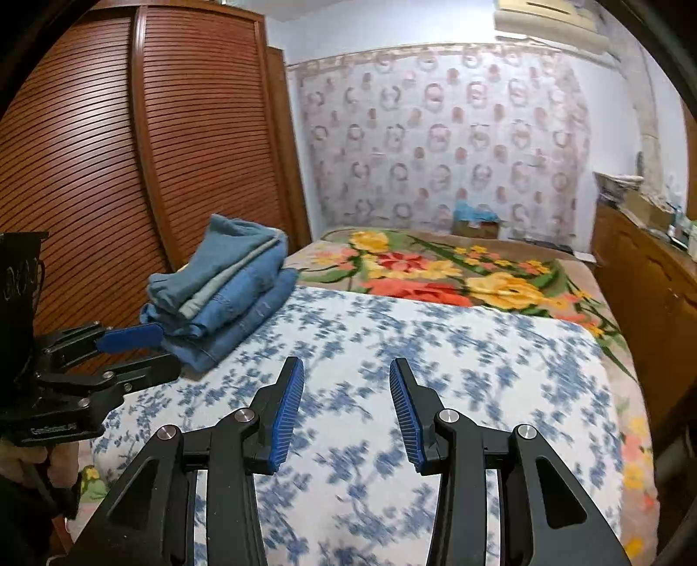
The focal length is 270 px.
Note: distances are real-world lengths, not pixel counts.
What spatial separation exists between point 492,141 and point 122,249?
7.033 feet

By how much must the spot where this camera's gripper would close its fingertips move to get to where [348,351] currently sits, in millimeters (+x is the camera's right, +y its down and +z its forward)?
(4, 30, 234)

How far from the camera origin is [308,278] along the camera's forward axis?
107.3 centimetres

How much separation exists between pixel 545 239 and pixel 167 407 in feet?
7.349

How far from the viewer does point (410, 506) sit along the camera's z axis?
0.181 m

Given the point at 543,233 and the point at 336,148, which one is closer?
the point at 543,233

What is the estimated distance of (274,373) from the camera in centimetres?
34.4

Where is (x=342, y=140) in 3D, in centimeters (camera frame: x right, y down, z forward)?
(-1.8, -130.8, 194.5)

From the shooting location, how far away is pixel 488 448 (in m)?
0.067

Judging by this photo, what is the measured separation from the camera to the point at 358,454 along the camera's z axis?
235 millimetres

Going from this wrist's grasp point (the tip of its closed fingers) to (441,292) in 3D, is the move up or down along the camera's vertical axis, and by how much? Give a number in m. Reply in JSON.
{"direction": "up", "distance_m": 0.069}

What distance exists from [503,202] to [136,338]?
211.4 cm

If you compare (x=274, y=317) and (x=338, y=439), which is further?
(x=274, y=317)

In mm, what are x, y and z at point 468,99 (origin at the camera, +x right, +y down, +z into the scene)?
(863, -1408, 1374)

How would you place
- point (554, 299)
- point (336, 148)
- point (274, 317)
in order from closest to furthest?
point (274, 317) < point (554, 299) < point (336, 148)

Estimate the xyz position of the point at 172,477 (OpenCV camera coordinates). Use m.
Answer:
(-0.047, 0.048, 0.051)

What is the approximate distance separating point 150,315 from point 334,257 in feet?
3.125

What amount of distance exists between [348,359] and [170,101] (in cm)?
103.9

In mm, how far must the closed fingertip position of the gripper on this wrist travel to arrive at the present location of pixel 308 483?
161

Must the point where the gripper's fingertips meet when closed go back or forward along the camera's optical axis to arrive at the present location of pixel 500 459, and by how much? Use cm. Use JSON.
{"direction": "back", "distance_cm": 6.5}

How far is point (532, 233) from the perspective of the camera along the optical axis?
162.3 cm

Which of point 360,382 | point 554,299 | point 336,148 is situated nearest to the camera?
point 360,382

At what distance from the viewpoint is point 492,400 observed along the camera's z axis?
0.258 metres

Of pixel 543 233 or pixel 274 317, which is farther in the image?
pixel 543 233

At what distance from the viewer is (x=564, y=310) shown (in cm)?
74.5

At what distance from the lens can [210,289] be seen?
1.142ft

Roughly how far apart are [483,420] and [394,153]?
2033mm
